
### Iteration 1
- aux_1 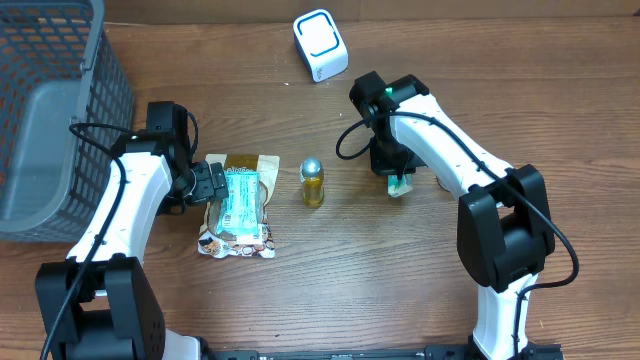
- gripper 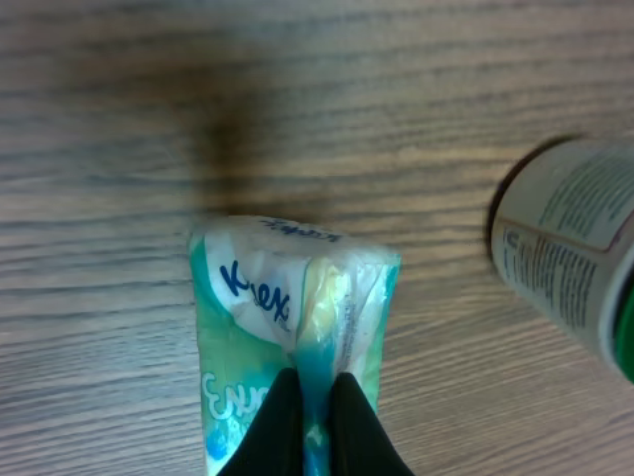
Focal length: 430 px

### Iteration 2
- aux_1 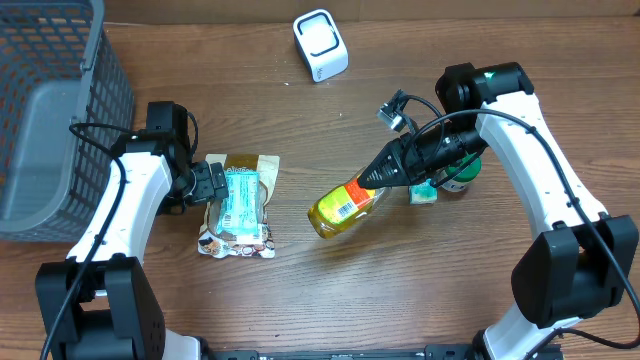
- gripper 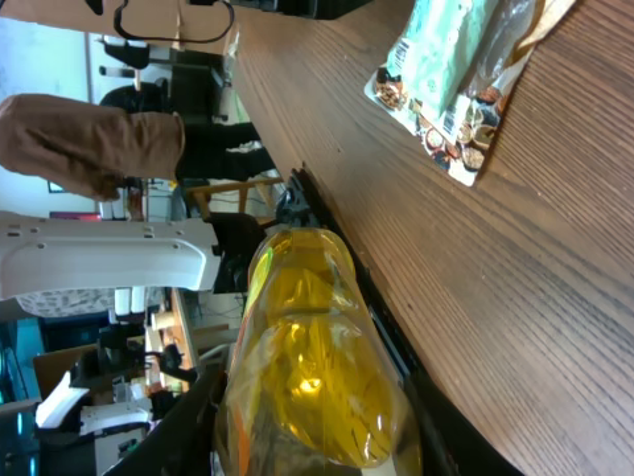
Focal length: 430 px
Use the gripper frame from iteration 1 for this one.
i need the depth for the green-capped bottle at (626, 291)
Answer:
0.108 m
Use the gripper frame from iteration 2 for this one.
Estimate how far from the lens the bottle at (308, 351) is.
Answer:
0.083 m
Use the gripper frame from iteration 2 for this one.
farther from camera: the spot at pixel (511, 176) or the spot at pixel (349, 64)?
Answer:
the spot at pixel (349, 64)
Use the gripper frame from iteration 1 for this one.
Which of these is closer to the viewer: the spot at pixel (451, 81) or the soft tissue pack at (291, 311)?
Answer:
the soft tissue pack at (291, 311)
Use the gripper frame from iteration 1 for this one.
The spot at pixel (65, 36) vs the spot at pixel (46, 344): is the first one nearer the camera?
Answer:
yes
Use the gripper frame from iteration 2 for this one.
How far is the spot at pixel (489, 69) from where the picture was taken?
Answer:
0.297 m
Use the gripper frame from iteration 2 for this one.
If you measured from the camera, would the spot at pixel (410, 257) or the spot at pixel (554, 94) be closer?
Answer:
the spot at pixel (554, 94)
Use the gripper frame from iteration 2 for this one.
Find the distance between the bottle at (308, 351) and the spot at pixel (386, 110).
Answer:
0.370 m
